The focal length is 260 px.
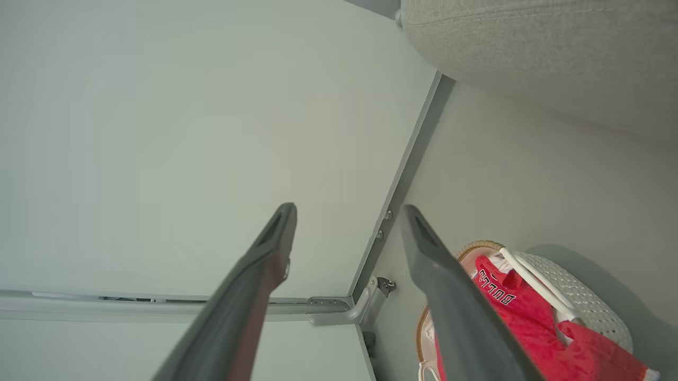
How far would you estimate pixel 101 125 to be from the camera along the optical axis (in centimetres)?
58.2

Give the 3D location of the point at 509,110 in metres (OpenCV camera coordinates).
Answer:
(0.364, -0.167, 0.541)

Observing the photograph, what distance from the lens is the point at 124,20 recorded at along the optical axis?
1.659ft

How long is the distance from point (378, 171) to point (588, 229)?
0.50 meters

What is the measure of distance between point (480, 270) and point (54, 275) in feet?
3.68

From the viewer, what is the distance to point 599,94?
18.9cm

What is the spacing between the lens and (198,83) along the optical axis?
1.939ft

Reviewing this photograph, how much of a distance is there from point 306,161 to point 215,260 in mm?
442

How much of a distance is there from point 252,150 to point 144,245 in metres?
0.44

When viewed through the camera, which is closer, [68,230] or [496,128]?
[496,128]

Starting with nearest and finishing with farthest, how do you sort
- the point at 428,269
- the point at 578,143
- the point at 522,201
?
1. the point at 428,269
2. the point at 578,143
3. the point at 522,201

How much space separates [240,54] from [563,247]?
734mm

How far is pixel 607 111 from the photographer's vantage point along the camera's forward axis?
21.9cm

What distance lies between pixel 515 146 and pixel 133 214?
95.0cm

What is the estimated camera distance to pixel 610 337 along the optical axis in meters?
0.26

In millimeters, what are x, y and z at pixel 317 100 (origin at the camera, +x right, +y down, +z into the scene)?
(-53, -227, 658)

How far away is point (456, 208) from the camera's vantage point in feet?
2.14

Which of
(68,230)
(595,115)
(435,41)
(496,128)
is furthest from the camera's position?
(68,230)

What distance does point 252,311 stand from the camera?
6.9 centimetres

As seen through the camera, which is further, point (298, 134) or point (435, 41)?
point (298, 134)

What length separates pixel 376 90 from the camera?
675 mm

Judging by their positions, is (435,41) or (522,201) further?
(522,201)

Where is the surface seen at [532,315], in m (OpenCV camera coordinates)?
(0.273, 0.177, 0.354)
